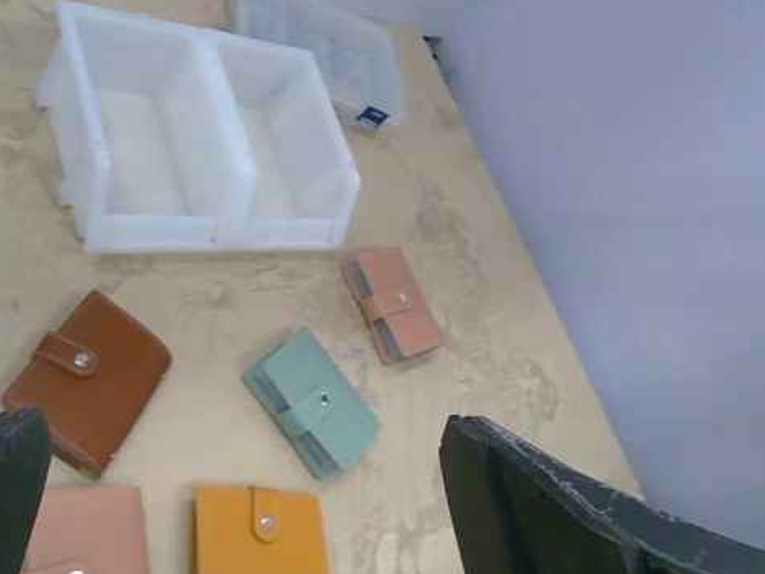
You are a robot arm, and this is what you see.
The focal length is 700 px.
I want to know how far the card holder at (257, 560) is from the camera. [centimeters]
It's roughly 48 cm from the lens.
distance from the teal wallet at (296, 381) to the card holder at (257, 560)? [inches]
It comes to 5 in.
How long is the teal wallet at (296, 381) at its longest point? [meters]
Best guess, 0.11 m.
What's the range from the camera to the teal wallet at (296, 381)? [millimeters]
About 549 mm.
